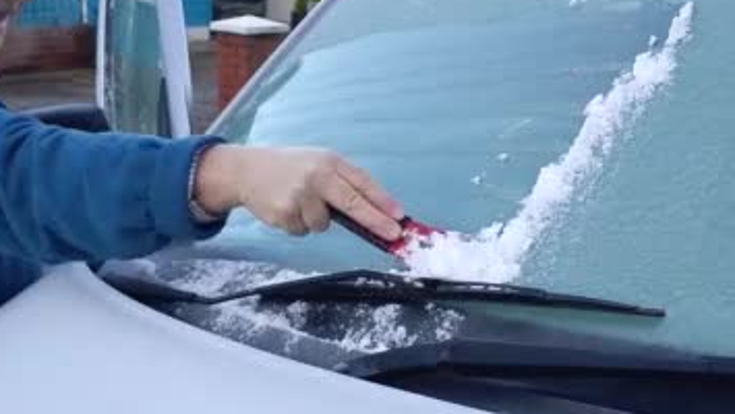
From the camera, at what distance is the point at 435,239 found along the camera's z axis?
5.58 ft

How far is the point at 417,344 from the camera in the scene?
1.58 metres

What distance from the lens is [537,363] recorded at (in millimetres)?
1522

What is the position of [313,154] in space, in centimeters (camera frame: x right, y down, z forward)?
(-6, -6, 160)

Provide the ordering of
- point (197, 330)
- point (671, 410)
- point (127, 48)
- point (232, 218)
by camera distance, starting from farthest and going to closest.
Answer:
point (127, 48) → point (232, 218) → point (197, 330) → point (671, 410)

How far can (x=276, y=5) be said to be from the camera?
18.6m

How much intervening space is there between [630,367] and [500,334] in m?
0.16

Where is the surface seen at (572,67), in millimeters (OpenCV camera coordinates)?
(272, -186, 2010)

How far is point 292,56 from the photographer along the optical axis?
2.50 metres

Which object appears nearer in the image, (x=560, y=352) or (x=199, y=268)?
(x=560, y=352)

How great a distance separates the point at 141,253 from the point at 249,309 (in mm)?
160

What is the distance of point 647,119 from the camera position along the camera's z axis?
1788 millimetres

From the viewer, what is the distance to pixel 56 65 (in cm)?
1480

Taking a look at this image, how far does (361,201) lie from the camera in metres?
1.61

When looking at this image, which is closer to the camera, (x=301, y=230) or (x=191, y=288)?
(x=301, y=230)

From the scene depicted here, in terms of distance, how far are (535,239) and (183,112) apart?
36.8 inches

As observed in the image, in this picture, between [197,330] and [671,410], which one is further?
[197,330]

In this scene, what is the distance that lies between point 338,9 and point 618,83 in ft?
2.37

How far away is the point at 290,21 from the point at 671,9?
1574 centimetres

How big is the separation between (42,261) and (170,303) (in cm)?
17

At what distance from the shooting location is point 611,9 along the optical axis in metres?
2.03

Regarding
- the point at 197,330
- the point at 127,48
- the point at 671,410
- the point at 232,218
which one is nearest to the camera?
the point at 671,410

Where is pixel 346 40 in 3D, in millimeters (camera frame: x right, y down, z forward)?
(-33, -264, 2407)
